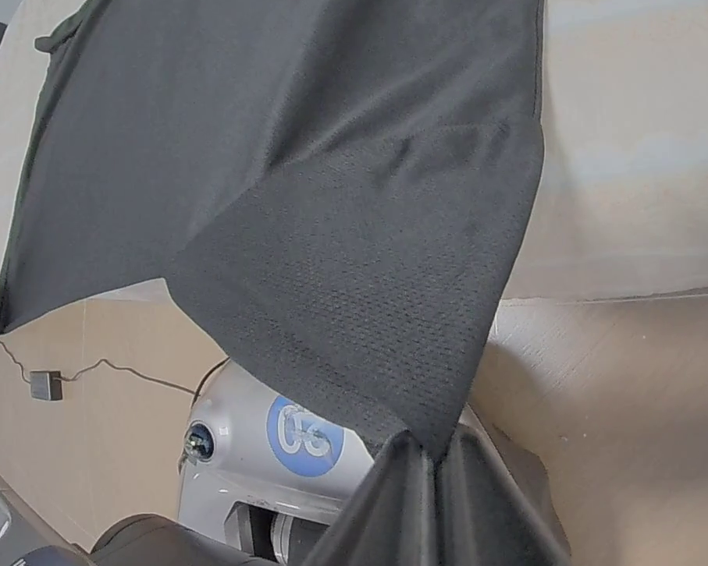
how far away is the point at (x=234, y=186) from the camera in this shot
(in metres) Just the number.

0.231

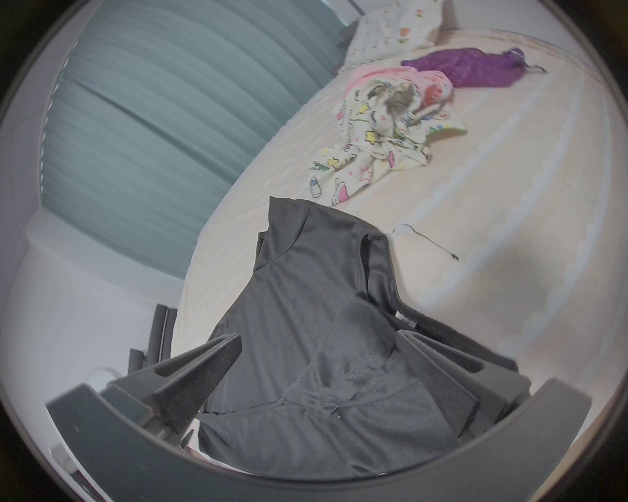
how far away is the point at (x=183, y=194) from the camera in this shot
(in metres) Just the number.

1.347

